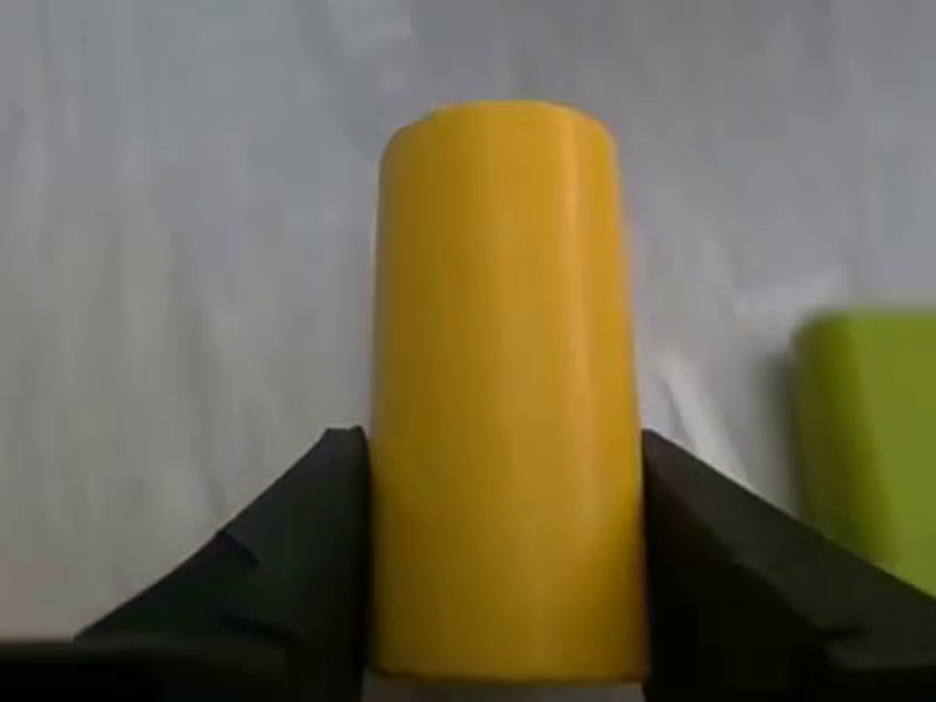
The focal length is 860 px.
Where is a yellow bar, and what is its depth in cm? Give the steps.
Location: (506, 466)
Opposite edges: (502, 103), (510, 679)
Apparent size = sqrt((510 - 502)^2 + (679 - 103)^2) = 576 px
Real size: about 5.9 cm
Distance = focal length * real size / apparent size = 860 * 5.9 / 576 = 8.8 cm
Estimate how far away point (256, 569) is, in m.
0.07
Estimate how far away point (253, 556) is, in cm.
7.1
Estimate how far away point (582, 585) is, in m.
0.08
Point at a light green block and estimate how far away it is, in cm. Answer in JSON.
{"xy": [921, 450], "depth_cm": 10.3}
